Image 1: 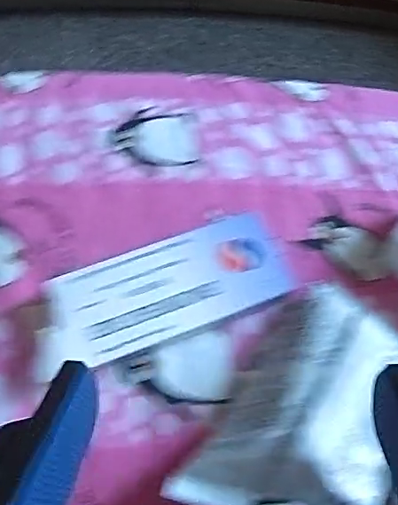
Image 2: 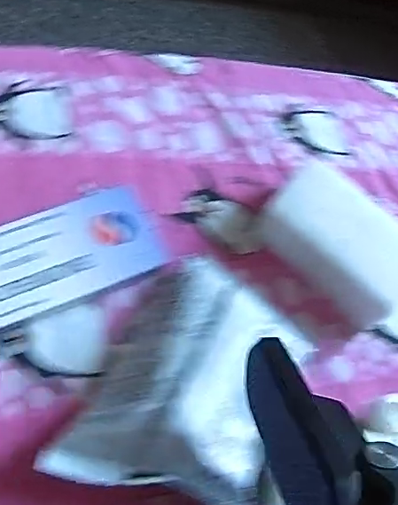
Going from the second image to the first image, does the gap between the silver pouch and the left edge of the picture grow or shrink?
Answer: grow
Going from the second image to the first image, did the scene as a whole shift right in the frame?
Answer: yes
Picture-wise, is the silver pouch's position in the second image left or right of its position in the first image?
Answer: left
